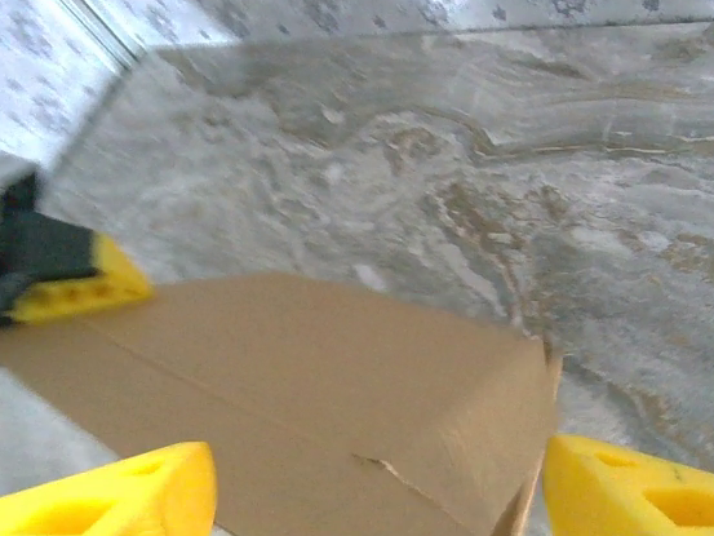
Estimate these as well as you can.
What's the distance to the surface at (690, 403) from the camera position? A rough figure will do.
0.26 m

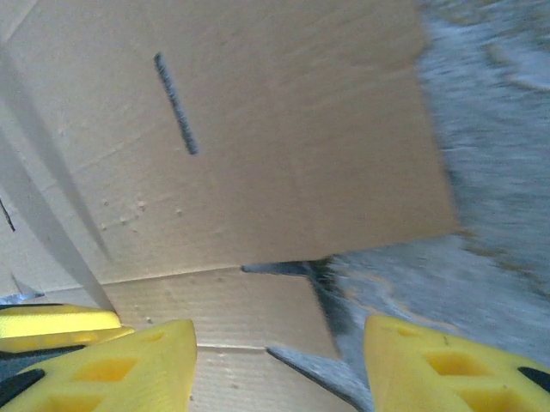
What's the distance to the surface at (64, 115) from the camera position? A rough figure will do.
0.17 m

